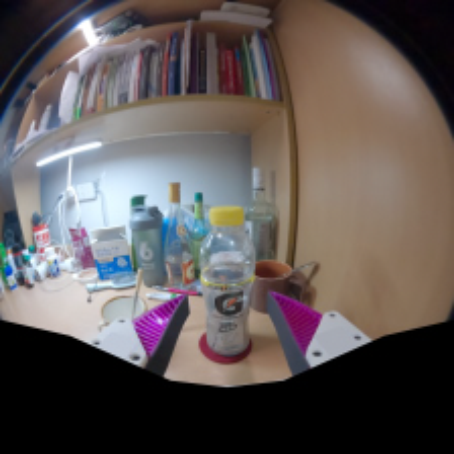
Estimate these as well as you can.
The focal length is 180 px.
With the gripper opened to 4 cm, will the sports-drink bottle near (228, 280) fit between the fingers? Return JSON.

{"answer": false}

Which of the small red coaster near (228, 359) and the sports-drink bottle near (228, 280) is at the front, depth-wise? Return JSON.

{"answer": "sports-drink bottle"}

